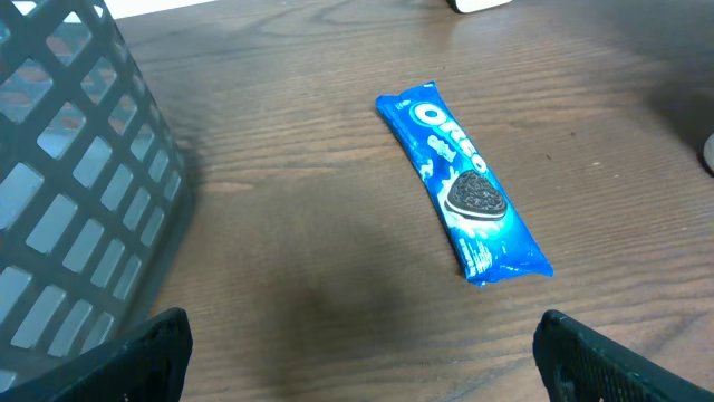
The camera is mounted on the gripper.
Input: Along the viewing direction, how far away is the cookie wrapper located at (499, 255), in cm? Number only.
Output: 24.1
Input: Tell me the sideways distance I'd have to cover to line up with the cookie wrapper. In cm, please. Number only. Count right as positive.
Output: 9.4
